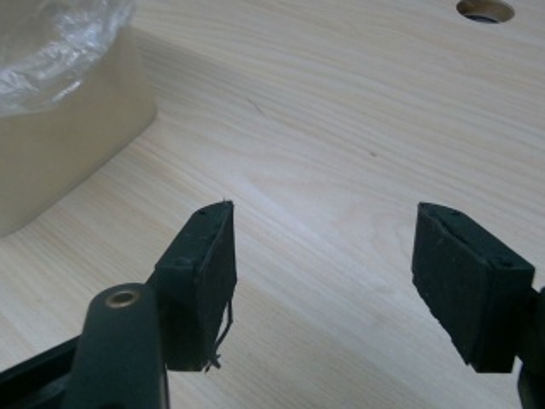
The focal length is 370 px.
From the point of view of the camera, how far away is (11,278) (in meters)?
0.20

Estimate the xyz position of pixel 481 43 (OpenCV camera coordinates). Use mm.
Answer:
(171, -132, 292)

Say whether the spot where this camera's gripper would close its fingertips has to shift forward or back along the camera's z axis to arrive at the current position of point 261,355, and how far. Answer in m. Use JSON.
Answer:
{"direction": "forward", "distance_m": 0.051}

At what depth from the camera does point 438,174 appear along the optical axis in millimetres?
215

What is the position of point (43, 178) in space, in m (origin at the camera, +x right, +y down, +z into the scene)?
(-0.125, -0.015, 0.209)

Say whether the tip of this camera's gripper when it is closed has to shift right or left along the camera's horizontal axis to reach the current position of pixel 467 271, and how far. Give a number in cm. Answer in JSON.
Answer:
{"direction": "right", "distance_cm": 2.4}

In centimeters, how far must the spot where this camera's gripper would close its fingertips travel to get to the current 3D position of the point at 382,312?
8.1

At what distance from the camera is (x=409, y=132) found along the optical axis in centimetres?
23.7

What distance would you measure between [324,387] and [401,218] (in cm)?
9.5

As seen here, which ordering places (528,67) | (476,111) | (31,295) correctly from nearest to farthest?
(31,295) → (476,111) → (528,67)

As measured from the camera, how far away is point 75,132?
0.696 feet

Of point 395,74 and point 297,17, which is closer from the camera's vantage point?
point 395,74

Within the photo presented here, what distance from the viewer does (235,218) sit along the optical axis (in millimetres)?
206

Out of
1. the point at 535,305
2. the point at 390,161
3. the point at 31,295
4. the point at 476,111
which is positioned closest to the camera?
the point at 535,305

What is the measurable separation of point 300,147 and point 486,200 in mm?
113

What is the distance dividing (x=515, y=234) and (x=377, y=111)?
0.12m

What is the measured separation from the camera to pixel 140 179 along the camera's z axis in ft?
0.76

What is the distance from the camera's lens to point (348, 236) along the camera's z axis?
0.20 m

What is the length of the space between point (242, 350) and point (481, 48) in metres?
0.29

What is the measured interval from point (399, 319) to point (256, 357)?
0.07 m

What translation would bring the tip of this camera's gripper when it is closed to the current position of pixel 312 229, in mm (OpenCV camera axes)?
(7, 7, 87)

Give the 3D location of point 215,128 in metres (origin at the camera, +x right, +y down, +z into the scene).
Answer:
(-0.038, -0.051, 0.253)

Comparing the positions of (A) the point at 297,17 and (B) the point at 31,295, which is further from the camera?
(A) the point at 297,17

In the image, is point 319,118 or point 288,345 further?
point 319,118

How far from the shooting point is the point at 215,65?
0.30 metres

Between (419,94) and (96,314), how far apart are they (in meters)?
0.26

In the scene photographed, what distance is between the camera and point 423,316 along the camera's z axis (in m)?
0.17
